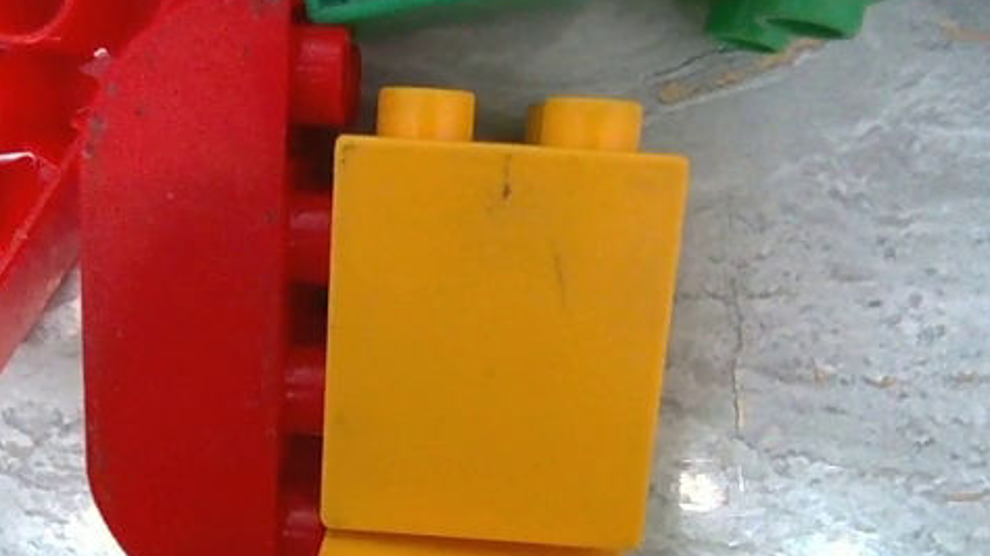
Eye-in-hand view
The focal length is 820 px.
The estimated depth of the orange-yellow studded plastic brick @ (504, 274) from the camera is 7.5 cm.
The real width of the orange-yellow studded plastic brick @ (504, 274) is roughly 3.2 cm.
